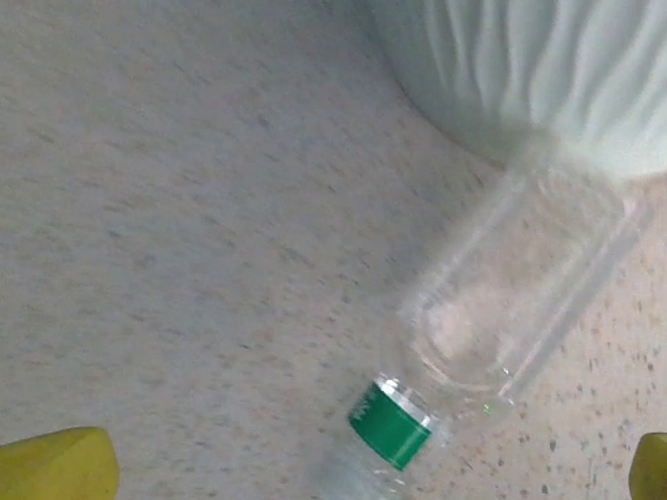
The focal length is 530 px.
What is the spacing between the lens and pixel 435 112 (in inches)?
9.79

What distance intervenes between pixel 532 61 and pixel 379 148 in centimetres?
11.9

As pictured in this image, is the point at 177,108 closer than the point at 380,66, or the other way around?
the point at 380,66

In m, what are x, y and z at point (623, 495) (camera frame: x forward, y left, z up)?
(0.206, -0.120, -0.102)

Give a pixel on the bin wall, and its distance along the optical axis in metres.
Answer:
(607, 38), 0.136 metres

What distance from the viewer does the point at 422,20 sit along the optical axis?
0.179 metres

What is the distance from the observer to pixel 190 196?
0.951 feet

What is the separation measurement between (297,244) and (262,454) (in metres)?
0.103

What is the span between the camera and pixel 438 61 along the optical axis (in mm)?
197

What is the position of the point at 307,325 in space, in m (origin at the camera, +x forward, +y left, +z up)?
(0.256, 0.012, -0.037)

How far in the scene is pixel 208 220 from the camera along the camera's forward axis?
0.284 metres

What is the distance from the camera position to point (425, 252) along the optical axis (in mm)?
252

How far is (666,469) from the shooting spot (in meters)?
0.079

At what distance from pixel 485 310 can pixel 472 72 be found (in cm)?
10.8

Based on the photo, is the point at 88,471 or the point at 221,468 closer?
the point at 88,471

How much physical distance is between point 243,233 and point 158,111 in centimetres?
9.5

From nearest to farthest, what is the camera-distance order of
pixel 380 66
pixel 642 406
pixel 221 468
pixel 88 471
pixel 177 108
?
pixel 88 471
pixel 642 406
pixel 221 468
pixel 380 66
pixel 177 108

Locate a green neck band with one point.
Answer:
(398,430)

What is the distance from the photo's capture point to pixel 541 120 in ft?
0.633
